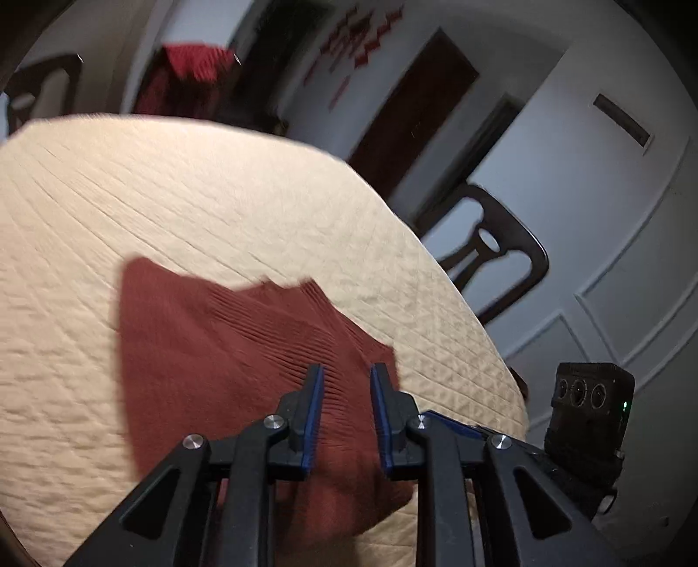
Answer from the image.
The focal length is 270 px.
quick q: the cream quilted table cover at (x=175, y=196) farther from cam than the rust-red ribbed knit garment at (x=227, y=349)?
Answer:
Yes.
quick q: pixel (x=532, y=341) farther from cam than pixel (x=114, y=316)?
Answer:
Yes.
quick q: pixel (x=457, y=167) farther from cam than pixel (x=172, y=129)?
Answer:
Yes.
quick q: pixel (x=398, y=176) farther from cam than pixel (x=504, y=332)?
Answer:
Yes.
how far away is pixel (x=270, y=124) from the camera in this shot
(in m)
Answer:
2.736
